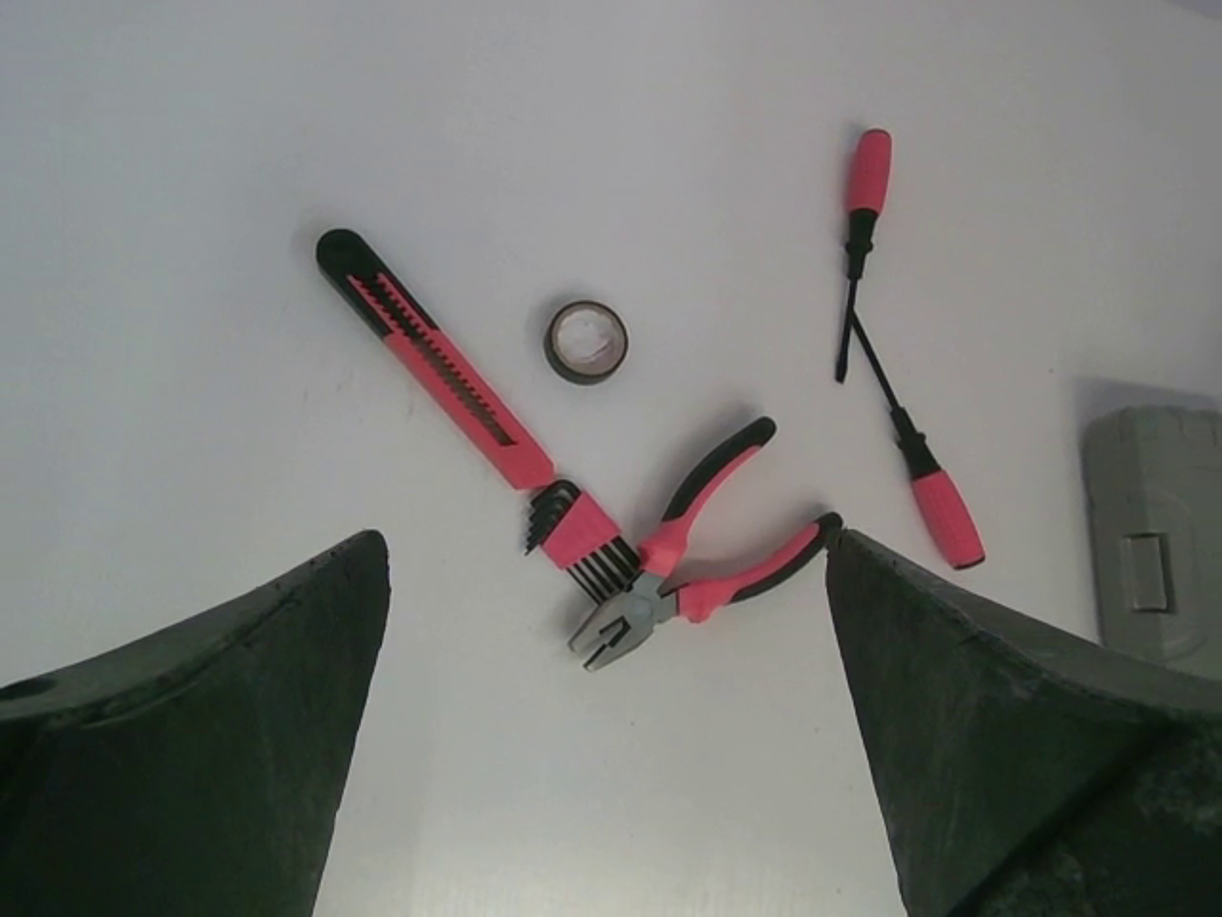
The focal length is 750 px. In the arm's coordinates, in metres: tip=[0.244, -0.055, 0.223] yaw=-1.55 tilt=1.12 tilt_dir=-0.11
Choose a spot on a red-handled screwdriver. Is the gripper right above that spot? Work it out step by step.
Red-handled screwdriver: pixel (871, 161)
Where the gripper would land: (494, 597)
Offset right in the image: about 0.217 m
Offset up in the image: about 0.259 m
Image right, in the arm's axes = (cos(yaw), sin(yaw)) = (cos(-1.55), sin(-1.55)) = (0.021, -1.000)
Image up, in the arm's axes = (-sin(yaw), cos(yaw)) = (1.000, 0.021)
Move = offset right * image right + offset up * image up = 0.217 * (0.021, -1.000) + 0.259 * (1.000, 0.021) = (0.264, -0.212) m
Goal = tip + move = (0.244, -0.055) + (0.264, -0.212) = (0.508, -0.267) m
Distance to move = sqrt(0.264^2 + (-0.212)^2) = 0.339 m
Lined up (within 0.02 m)? 0.339 >= 0.02, so no
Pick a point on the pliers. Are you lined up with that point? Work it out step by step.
Pliers: pixel (625, 619)
Where the gripper would land: (494, 597)
Offset right in the image: about 0.060 m
Offset up in the image: about -0.011 m
Image right, in the arm's axes = (cos(yaw), sin(yaw)) = (cos(-1.55), sin(-1.55)) = (0.021, -1.000)
Image up, in the arm's axes = (-sin(yaw), cos(yaw)) = (1.000, 0.021)
Move = offset right * image right + offset up * image up = 0.060 * (0.021, -1.000) + (-0.011) * (1.000, 0.021) = (-0.010, -0.060) m
Goal = tip + move = (0.244, -0.055) + (-0.010, -0.060) = (0.234, -0.115) m
Distance to move = sqrt((-0.010)^2 + (-0.060)^2) = 0.061 m
Lined up (within 0.02 m)? 0.061 >= 0.02, so no
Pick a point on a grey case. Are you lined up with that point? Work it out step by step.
Grey case: pixel (1152, 459)
Where the gripper would land: (494, 597)
Offset right in the image: about 0.378 m
Offset up in the image: about 0.078 m
Image right, in the arm's axes = (cos(yaw), sin(yaw)) = (cos(-1.55), sin(-1.55)) = (0.021, -1.000)
Image up, in the arm's axes = (-sin(yaw), cos(yaw)) = (1.000, 0.021)
Move = offset right * image right + offset up * image up = 0.378 * (0.021, -1.000) + 0.078 * (1.000, 0.021) = (0.086, -0.376) m
Goal = tip + move = (0.244, -0.055) + (0.086, -0.376) = (0.330, -0.431) m
Distance to move = sqrt(0.086^2 + (-0.376)^2) = 0.386 m
Lined up (within 0.02 m)? 0.386 >= 0.02, so no
